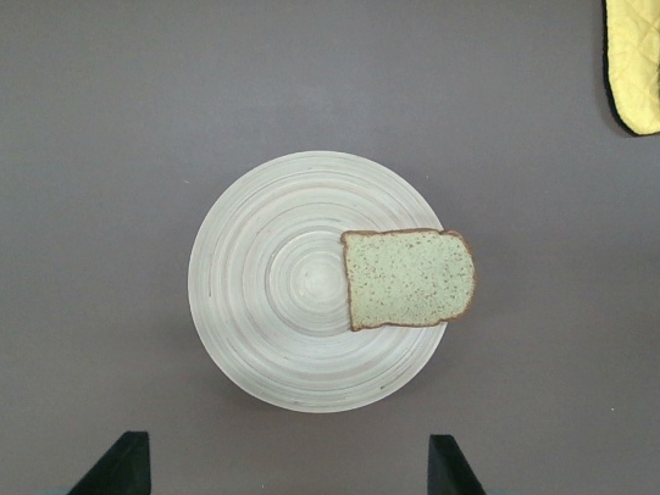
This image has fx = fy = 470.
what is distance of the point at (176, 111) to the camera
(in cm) 54.1 cm
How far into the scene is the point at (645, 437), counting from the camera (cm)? 60.7 cm
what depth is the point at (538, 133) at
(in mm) 567 mm
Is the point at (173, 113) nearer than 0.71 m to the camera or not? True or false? true
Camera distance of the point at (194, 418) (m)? 0.572 m
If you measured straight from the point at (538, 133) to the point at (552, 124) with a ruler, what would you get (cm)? 1.9 cm
